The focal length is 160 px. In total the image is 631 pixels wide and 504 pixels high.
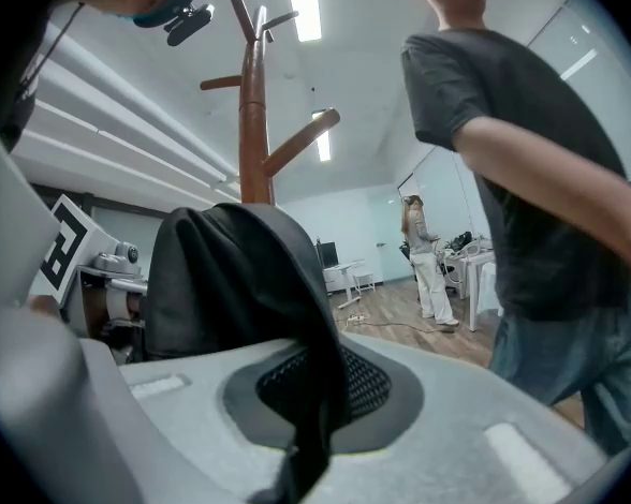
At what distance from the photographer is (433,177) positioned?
7.534 feet

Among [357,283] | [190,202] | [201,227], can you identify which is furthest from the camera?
[357,283]

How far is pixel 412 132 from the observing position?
7.852 ft

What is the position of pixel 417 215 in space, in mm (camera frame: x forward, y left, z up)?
(1712, -1223, 450)

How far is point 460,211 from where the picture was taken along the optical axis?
1819 millimetres

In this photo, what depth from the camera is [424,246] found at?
169.0 cm

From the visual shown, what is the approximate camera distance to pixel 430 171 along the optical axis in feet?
7.547

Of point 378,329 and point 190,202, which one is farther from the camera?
point 378,329

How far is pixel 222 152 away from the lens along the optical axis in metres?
2.063

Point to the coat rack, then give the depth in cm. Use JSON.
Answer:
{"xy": [259, 123], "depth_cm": 14.4}

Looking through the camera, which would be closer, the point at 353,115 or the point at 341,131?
the point at 353,115

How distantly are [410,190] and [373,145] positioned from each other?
146.3 cm

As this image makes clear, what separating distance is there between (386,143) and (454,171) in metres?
2.310

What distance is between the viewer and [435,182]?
2276 millimetres

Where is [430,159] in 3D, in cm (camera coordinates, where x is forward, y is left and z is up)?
(220.0, -197.2, 162.4)

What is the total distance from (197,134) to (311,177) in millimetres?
3043

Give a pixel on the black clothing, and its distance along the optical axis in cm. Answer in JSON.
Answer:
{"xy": [237, 295], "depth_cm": 9.7}

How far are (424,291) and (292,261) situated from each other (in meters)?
2.293

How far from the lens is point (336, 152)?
12.002 feet
